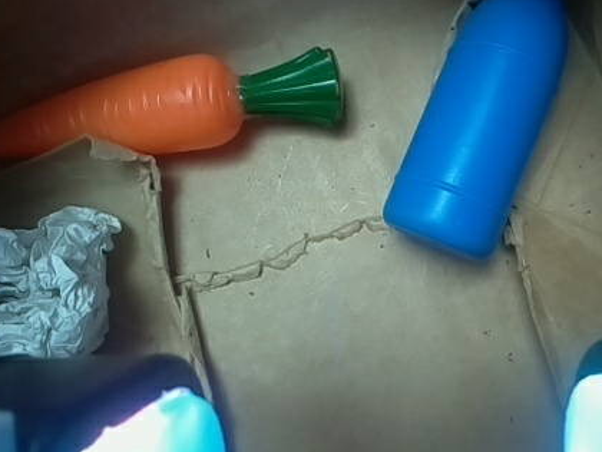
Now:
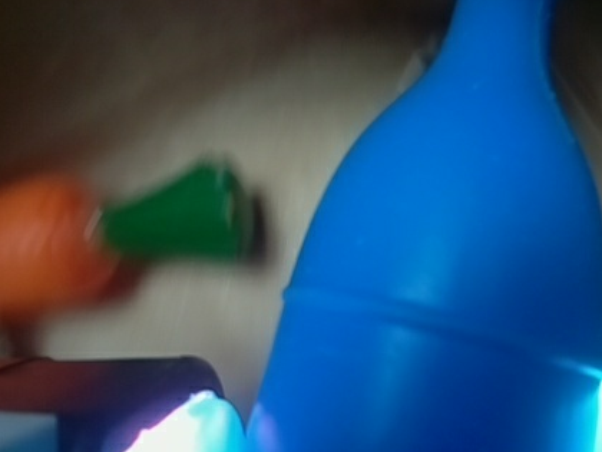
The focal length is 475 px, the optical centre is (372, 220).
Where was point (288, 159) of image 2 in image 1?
[369, 65]
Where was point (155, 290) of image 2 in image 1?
[266, 150]
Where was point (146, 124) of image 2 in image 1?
[269, 28]
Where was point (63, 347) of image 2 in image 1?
[196, 186]
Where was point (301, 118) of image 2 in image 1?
[381, 35]
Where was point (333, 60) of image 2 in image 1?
out of view
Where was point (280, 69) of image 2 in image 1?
out of view
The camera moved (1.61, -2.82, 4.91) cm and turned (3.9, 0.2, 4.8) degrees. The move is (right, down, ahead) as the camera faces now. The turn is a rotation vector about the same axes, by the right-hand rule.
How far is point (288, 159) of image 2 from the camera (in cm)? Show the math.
In image 1: (369, 65)
Lens distortion: small
Corrected for the turn = (369, 65) rotated by (-3.9, -0.2, -4.8) degrees = (356, 101)
Disparity in x = 356 − 288 = 68 px
Pixels from centre = 356 − 372 = -16 px
Depth = (focal length × move right − pixels from centre × move ahead) / disparity = (475 × 1.61 − (-16) × 4.91) / 68 = (764.75 − (-78.56)) / 68 = 843.31 / 68 = 12.4 cm
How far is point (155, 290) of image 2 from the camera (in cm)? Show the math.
In image 1: (266, 150)
Lens distortion: small
Corrected for the turn = (266, 150) rotated by (-3.9, -0.2, -4.8) degrees = (261, 192)
Disparity in x = 261 − 155 = 106 px
Pixels from centre = 261 − 372 = -111 px
Depth = (focal length × move right − pixels from centre × move ahead) / disparity = (475 × 1.61 − (-111) × 4.91) / 106 = (764.75 − (-545.01)) / 106 = 1309.76 / 106 = 12.4 cm
